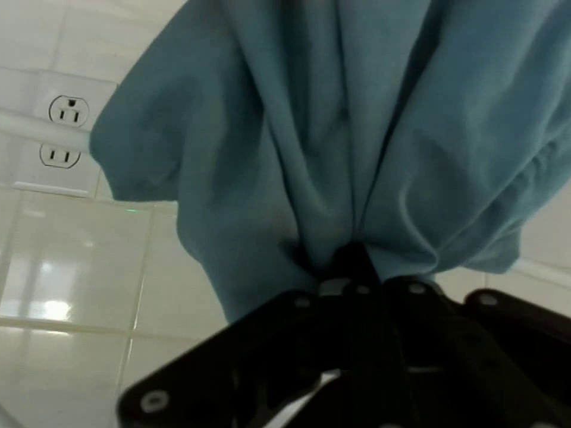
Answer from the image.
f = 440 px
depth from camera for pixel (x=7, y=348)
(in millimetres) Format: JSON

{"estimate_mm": 363}

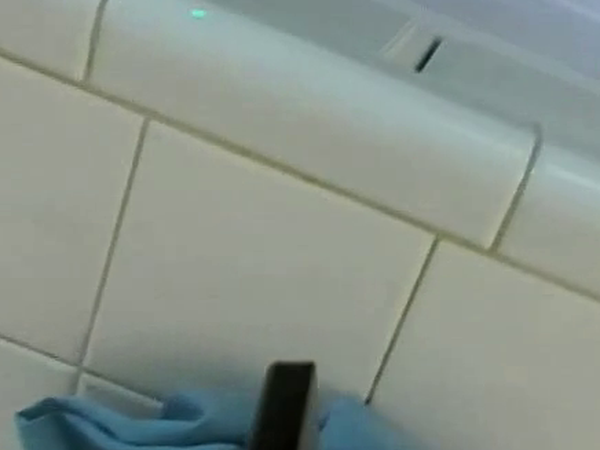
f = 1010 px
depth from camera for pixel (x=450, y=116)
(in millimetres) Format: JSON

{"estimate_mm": 354}

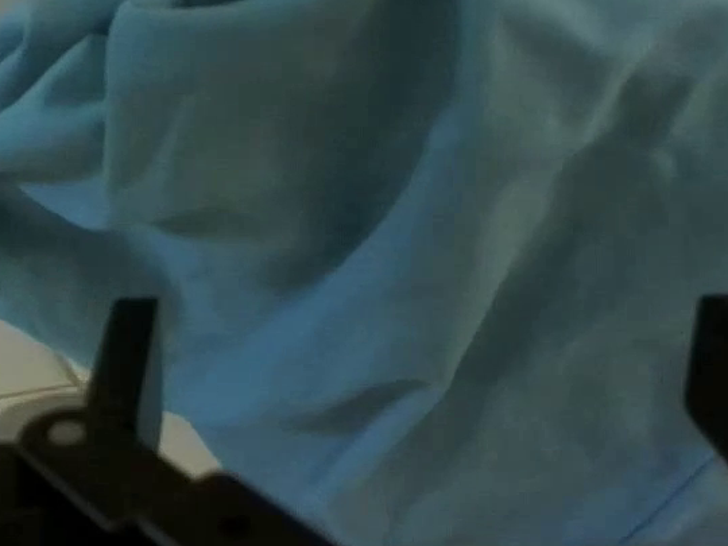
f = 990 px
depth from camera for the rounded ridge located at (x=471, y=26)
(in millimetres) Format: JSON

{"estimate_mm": 170}

